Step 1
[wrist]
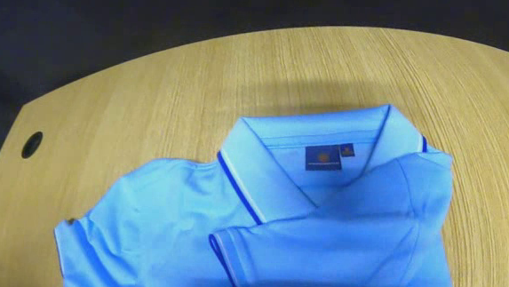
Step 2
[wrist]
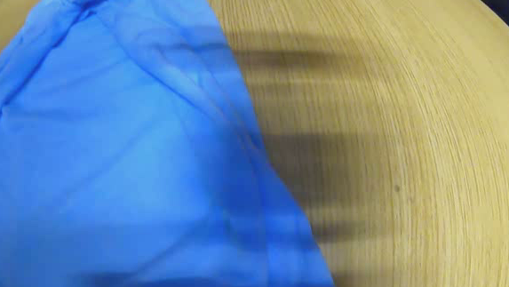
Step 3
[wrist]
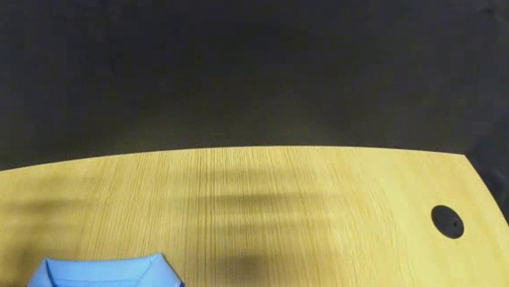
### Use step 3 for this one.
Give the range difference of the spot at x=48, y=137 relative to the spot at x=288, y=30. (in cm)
5.0

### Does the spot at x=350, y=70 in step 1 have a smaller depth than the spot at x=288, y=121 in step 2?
no

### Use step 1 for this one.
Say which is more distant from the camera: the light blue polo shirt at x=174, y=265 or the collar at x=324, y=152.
collar

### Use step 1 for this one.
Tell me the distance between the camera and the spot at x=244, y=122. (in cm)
25.7

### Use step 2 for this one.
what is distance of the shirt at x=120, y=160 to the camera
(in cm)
14.5

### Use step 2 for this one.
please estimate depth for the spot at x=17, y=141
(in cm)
15.1

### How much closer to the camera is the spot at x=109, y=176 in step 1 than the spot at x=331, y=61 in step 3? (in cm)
5.3

